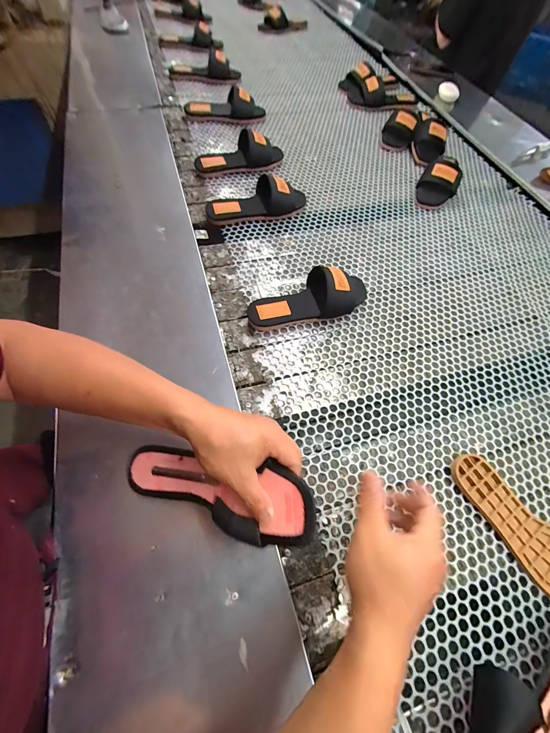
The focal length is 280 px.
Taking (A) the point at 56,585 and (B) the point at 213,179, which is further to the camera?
(B) the point at 213,179

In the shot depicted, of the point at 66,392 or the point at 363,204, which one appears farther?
the point at 363,204

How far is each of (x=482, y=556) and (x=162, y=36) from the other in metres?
1.668

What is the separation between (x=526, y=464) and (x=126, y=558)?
565mm

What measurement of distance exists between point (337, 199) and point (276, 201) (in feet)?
0.571

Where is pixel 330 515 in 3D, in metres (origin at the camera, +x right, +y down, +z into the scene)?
(0.074, 0.197, 0.373)

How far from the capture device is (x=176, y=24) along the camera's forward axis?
100.1 cm

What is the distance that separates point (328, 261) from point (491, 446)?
437 mm

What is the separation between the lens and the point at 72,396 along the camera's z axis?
0.285m

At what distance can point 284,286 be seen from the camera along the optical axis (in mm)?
550

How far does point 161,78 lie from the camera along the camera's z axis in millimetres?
897

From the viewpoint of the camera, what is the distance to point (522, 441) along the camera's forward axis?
43.7 centimetres

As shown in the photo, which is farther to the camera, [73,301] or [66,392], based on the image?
[73,301]

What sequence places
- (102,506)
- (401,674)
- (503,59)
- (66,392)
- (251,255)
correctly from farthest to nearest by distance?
(503,59) > (251,255) > (102,506) > (66,392) > (401,674)

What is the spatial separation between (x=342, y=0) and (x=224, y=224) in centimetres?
194.0

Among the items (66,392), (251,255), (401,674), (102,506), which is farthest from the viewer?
(251,255)

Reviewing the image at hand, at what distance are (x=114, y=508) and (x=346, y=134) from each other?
3.579 feet

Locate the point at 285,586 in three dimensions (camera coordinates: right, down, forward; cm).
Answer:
(1.2, 25.9, 33.3)

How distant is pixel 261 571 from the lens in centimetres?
33.8

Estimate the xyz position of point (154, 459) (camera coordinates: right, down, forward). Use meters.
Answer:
(-0.145, 0.113, 0.342)

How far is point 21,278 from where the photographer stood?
1440mm

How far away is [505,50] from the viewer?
1.020 metres

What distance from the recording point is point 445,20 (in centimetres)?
100.7
